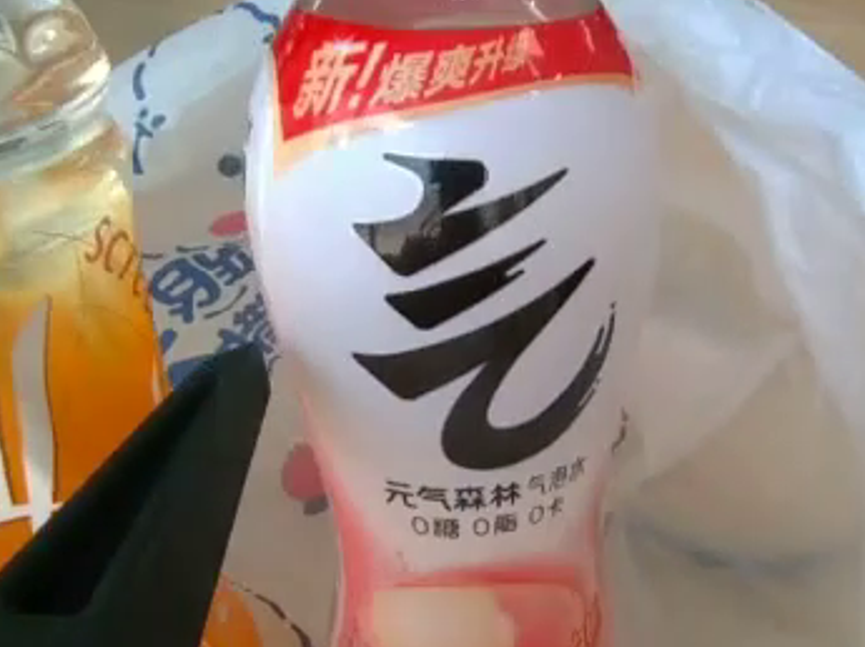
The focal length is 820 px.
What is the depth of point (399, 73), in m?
0.102
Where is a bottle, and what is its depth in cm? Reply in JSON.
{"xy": [452, 191], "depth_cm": 10.5}
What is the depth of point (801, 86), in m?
0.174
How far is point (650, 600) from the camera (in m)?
0.237
